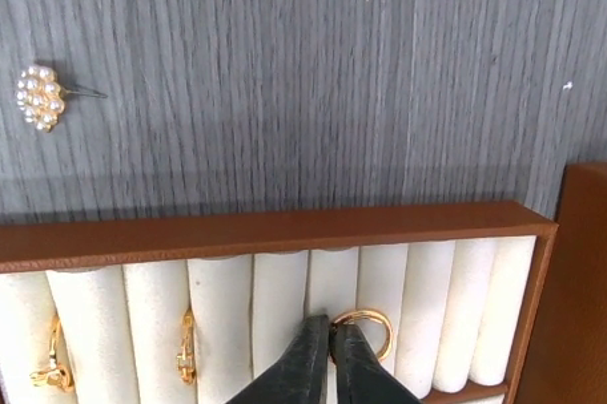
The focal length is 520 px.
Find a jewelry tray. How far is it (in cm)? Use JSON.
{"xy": [454, 271], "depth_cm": 15.3}
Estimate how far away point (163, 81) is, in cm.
12.5
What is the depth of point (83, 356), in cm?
12.5
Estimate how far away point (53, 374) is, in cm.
12.3
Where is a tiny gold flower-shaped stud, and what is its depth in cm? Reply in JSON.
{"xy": [40, 95], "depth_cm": 11.1}
